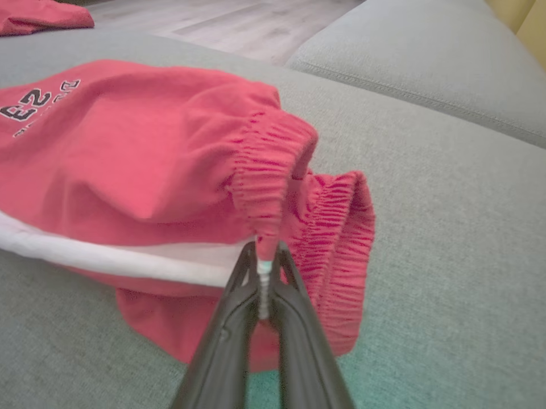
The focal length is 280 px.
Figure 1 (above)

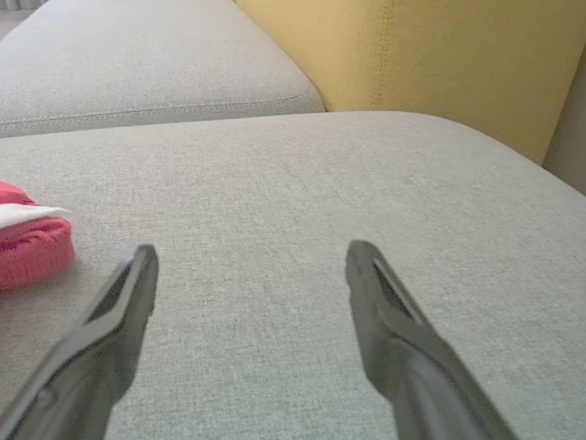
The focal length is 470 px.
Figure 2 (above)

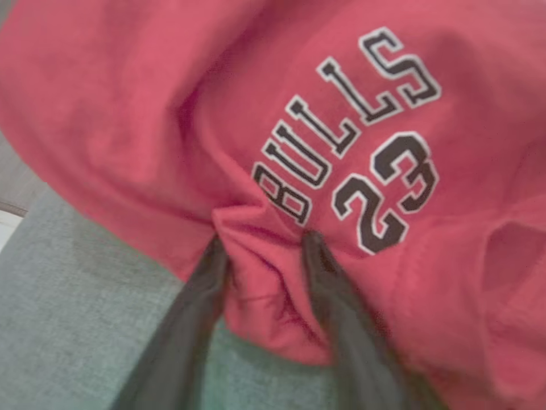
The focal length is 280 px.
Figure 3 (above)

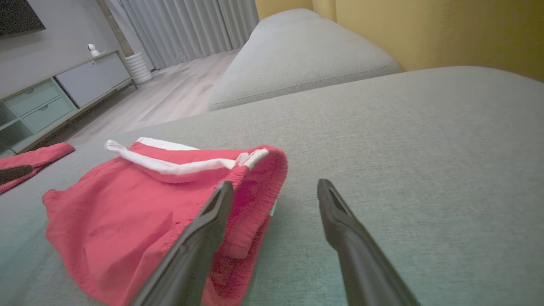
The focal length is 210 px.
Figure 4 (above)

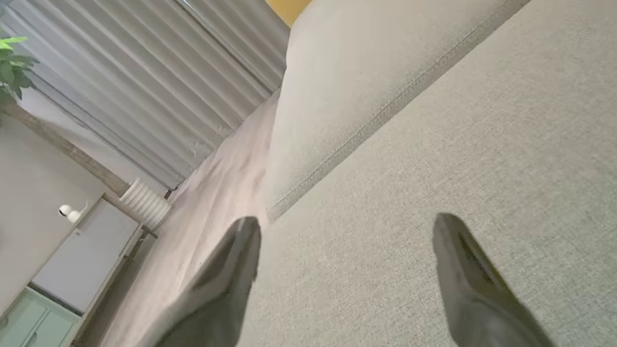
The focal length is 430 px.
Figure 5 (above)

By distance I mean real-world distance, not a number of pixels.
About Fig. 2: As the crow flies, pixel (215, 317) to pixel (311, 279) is 5.7 cm.
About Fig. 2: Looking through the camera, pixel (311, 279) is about 25.1 cm away.
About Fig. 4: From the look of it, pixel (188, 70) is 288.8 cm from the camera.
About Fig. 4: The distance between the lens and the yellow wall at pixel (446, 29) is 41.6 cm.
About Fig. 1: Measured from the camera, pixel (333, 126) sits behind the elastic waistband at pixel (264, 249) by 16.6 cm.
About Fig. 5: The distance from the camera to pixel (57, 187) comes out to 335.8 cm.
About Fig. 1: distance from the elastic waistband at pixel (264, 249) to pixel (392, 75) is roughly 51.8 cm
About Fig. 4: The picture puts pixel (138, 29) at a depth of 329.9 cm.
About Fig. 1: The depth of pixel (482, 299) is 15.3 cm.
